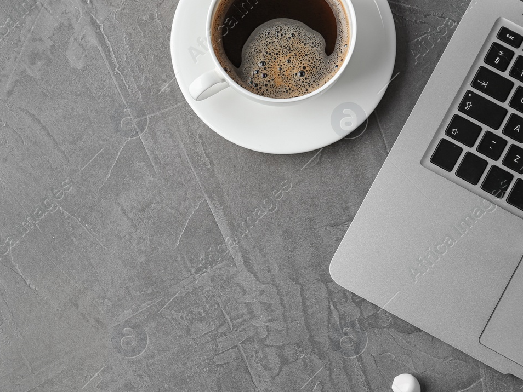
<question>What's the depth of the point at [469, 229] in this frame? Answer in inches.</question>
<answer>16.4 inches.</answer>
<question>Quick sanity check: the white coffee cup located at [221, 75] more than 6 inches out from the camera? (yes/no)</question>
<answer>Yes.</answer>
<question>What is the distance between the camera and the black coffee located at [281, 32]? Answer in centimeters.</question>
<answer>41.9 centimeters.</answer>
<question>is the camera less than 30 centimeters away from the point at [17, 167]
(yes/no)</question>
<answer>No.</answer>
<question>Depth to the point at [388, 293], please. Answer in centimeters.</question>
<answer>42.1 centimeters.</answer>
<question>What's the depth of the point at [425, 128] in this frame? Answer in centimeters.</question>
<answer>41.8 centimeters.</answer>
